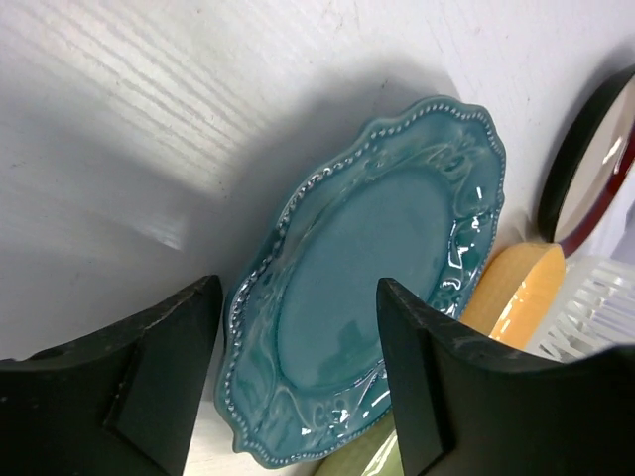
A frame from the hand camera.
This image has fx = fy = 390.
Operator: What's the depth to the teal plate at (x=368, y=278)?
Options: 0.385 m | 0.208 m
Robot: 0.208 m
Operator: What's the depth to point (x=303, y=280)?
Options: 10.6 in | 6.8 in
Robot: 6.8 in
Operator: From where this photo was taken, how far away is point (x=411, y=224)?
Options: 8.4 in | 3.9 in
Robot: 8.4 in
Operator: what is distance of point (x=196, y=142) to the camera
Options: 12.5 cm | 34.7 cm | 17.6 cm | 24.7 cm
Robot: 12.5 cm
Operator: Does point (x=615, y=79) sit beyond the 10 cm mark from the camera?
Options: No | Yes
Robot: Yes
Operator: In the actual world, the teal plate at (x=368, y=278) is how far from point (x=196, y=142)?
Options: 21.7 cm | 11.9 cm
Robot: 11.9 cm
